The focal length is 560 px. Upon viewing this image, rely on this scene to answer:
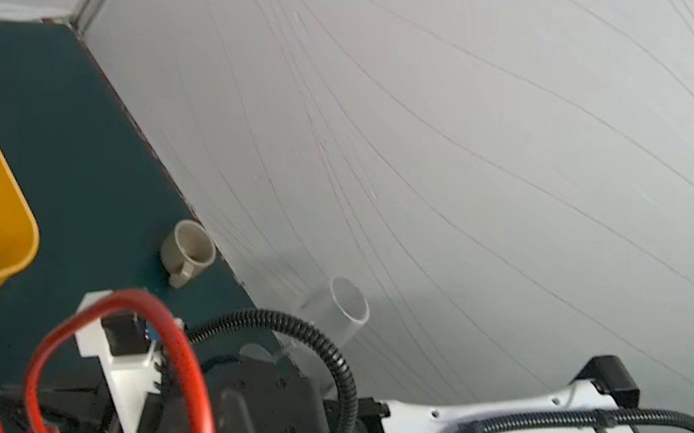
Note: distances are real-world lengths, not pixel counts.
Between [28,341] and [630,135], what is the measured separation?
66.1 cm

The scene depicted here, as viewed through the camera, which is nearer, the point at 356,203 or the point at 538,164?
the point at 538,164

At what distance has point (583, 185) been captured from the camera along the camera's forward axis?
710mm

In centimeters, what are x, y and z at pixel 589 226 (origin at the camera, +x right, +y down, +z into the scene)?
(25.0, 0.2, 71.7)

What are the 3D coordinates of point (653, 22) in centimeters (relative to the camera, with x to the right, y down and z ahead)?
(29.8, -19.0, 65.0)

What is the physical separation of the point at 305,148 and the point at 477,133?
0.23 meters

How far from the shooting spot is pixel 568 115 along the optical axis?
69.7cm

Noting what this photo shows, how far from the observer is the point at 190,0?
84.8 cm

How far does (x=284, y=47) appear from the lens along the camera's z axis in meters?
0.80

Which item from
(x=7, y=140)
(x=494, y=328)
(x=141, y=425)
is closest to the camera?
(x=141, y=425)

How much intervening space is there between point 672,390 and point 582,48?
13.56 inches

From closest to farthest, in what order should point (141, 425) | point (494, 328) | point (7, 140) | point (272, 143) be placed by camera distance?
1. point (141, 425)
2. point (7, 140)
3. point (494, 328)
4. point (272, 143)

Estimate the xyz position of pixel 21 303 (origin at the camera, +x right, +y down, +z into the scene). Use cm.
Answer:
(-34.9, 9.3, 56.0)

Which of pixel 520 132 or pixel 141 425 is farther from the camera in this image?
pixel 520 132

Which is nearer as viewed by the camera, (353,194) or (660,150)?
(660,150)

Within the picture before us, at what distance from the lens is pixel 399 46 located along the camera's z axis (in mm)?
744

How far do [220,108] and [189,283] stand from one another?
0.27m

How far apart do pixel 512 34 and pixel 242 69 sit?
370 millimetres

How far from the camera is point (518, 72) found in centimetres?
70.4

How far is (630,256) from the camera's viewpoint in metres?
0.71

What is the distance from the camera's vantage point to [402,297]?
0.82m

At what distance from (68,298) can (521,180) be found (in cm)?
54.1

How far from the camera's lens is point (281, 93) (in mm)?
823
